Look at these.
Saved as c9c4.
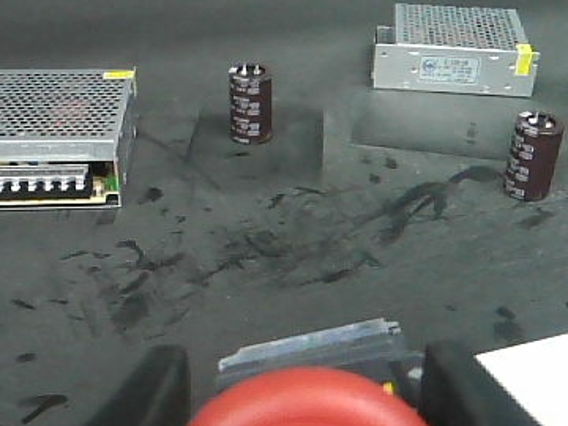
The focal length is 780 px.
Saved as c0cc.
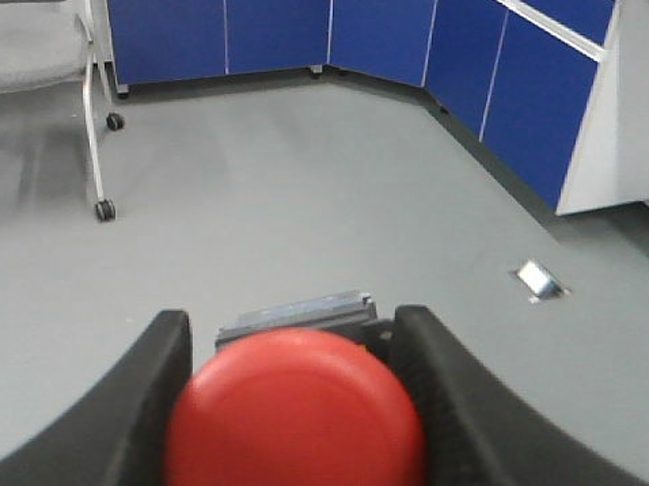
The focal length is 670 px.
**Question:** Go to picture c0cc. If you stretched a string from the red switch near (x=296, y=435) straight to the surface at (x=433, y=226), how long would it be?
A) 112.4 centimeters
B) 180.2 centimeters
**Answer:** B

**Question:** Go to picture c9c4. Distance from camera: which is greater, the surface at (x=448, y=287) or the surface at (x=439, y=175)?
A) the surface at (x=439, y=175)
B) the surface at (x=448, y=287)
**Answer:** A

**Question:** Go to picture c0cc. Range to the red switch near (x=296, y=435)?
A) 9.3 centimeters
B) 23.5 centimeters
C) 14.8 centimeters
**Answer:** A

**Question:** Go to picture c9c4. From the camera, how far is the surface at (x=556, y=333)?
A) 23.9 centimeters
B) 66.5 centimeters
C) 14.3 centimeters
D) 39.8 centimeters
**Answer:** D

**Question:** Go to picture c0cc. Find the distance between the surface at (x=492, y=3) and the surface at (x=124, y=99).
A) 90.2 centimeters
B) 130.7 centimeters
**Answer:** B

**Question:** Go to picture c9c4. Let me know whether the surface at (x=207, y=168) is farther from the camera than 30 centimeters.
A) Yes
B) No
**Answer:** A

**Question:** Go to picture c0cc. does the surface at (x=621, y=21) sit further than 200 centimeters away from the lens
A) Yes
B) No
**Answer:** B

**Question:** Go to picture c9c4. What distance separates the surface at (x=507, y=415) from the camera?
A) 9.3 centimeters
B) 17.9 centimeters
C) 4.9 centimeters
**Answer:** A

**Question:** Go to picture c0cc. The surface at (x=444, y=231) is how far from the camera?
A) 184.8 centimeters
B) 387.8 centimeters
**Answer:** A

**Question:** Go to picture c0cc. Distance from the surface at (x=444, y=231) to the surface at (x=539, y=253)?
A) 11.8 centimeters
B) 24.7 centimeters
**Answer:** B

